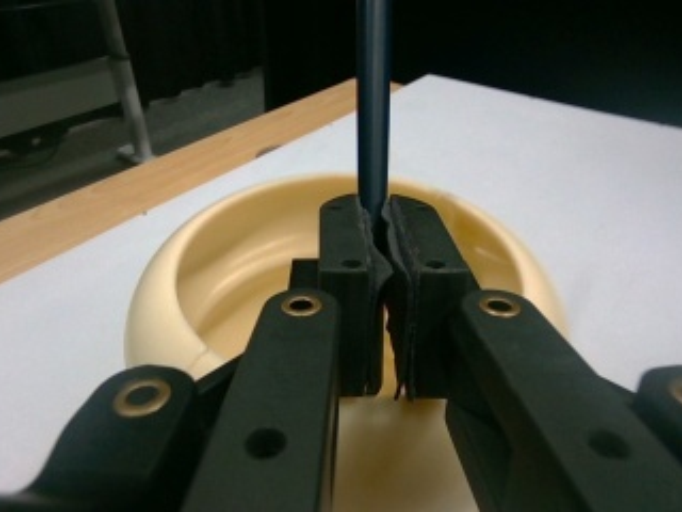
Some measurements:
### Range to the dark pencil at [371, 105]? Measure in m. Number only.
0.10

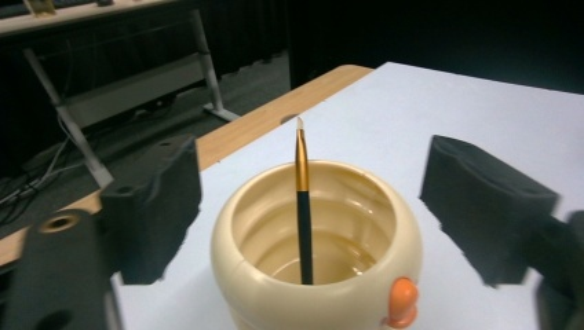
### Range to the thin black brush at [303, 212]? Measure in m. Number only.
0.17

